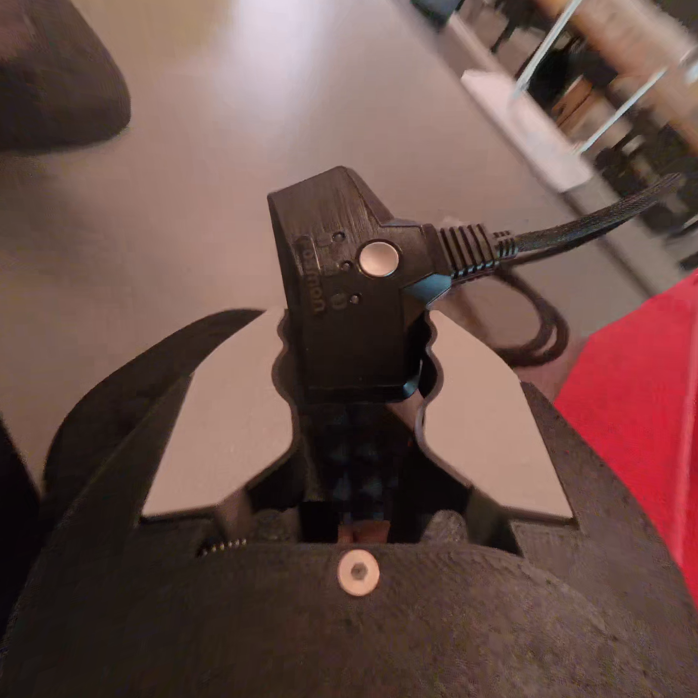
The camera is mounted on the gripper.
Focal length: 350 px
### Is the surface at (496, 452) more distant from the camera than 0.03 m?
yep

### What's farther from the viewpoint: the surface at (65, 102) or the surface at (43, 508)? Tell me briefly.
Probably the surface at (65, 102).

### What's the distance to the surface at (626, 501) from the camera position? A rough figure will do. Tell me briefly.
Looks like 0.06 m.

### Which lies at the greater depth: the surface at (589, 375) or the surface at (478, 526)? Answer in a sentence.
The surface at (589, 375) lies farther out.

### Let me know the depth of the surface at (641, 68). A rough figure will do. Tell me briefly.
1.17 m or so.

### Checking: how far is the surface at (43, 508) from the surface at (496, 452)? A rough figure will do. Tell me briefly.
Approximately 0.15 m.

